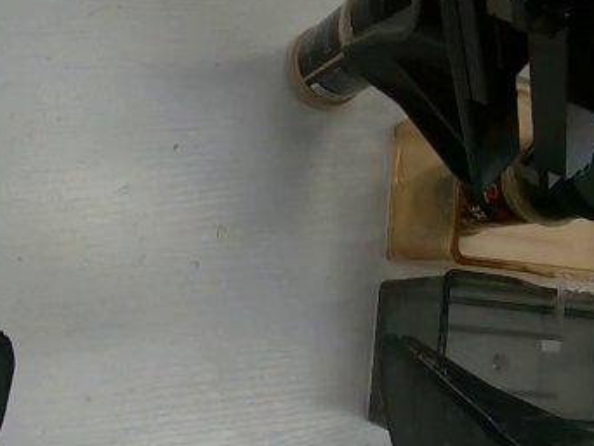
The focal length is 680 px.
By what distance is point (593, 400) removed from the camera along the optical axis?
39.8 cm

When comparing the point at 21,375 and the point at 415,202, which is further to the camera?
the point at 415,202

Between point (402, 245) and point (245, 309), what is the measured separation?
0.277 ft

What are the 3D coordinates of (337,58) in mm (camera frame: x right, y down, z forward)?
(17, -70, 300)

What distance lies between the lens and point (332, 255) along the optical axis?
346 mm

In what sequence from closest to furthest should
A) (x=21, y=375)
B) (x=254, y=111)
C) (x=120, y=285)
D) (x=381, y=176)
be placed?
(x=21, y=375) < (x=120, y=285) < (x=254, y=111) < (x=381, y=176)

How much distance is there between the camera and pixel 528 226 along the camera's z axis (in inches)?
15.43

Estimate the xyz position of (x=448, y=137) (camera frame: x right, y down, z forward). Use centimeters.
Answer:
(5.1, -2.9, 24.4)

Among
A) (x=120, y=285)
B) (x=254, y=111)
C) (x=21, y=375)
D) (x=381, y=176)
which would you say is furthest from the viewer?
(x=381, y=176)

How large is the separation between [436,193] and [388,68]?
0.291ft

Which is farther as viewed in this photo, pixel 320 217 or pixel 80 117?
pixel 320 217

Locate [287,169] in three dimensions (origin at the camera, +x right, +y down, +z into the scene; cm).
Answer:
(-0.5, -2.6, 34.2)

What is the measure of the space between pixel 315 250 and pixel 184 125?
0.290ft

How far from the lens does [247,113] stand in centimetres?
33.6

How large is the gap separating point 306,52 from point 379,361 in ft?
0.505

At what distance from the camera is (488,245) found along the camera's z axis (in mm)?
381

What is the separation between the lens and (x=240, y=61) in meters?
0.337

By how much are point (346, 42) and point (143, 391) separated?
17.6cm

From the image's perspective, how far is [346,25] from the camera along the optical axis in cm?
28.4

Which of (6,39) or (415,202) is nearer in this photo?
(6,39)

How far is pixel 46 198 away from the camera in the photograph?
297 mm

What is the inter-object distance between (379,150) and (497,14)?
0.646 feet

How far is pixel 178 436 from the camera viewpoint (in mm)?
309
